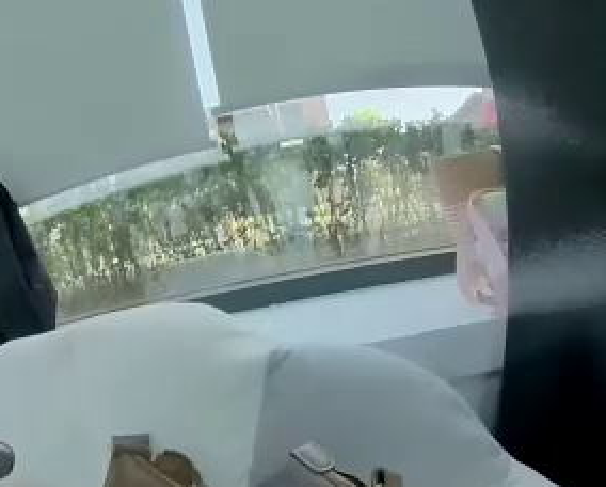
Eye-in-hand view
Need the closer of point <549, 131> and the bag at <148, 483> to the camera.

the bag at <148, 483>

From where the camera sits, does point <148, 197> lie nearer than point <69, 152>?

no

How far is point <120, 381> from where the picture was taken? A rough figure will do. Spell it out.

thirty centimetres

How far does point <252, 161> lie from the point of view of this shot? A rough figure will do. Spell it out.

seventy-five centimetres

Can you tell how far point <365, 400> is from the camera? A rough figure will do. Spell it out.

twenty-six centimetres

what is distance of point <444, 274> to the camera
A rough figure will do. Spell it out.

seventy-five centimetres

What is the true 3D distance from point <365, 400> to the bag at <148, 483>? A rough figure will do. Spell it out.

twenty-one centimetres

